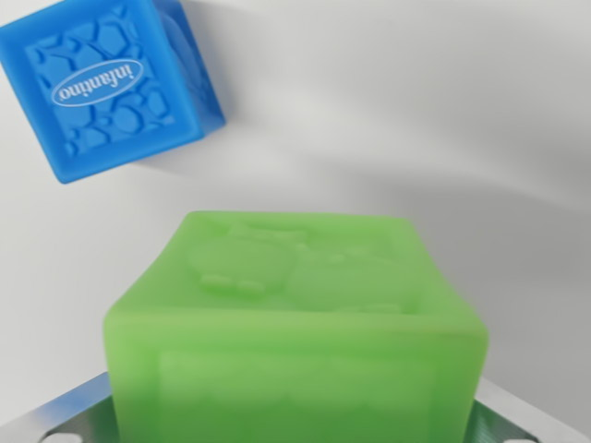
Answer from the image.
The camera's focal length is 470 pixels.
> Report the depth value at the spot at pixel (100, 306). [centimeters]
The spot at pixel (100, 306) sits about 23.3 cm away.
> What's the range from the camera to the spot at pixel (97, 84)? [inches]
Roughly 6.1 in.
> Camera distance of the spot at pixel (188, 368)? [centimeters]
Depth: 7.5 cm.
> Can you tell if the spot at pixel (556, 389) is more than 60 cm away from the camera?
nope
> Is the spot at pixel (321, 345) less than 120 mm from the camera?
yep
